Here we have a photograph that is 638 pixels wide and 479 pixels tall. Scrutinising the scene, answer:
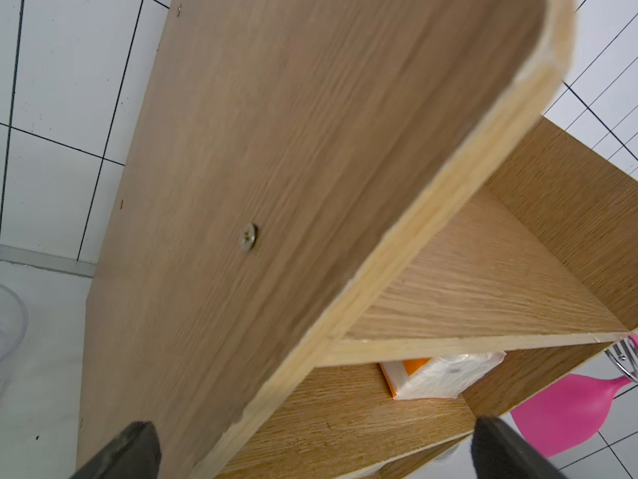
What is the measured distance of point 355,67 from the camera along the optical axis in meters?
0.075

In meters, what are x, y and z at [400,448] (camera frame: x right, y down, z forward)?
(0.063, 0.152, 0.274)

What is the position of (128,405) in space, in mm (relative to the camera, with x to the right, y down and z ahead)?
(-98, 80, 174)

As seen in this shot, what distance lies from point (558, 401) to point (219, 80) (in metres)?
0.527

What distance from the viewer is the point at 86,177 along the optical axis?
36.8 centimetres

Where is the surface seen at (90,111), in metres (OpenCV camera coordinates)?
(-0.227, -0.119, 0.331)

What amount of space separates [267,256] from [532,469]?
7.2 cm

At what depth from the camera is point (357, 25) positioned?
77mm

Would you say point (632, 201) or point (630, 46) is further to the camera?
point (630, 46)

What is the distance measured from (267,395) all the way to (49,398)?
0.332 meters

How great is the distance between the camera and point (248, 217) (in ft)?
0.338

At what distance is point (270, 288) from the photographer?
8.6 centimetres

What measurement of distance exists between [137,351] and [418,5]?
0.186 meters

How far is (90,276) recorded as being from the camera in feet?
1.369

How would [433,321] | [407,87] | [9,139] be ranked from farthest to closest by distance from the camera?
[9,139] → [433,321] → [407,87]

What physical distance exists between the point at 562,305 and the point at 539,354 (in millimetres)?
122

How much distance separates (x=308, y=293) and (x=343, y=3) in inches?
2.55

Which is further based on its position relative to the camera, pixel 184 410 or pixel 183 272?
pixel 183 272

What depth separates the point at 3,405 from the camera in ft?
0.926

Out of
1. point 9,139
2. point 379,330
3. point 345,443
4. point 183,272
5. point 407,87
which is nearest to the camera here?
point 407,87

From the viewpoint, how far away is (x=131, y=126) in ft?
1.150

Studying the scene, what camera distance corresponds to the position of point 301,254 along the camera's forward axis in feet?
0.259

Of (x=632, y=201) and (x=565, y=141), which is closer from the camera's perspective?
(x=632, y=201)
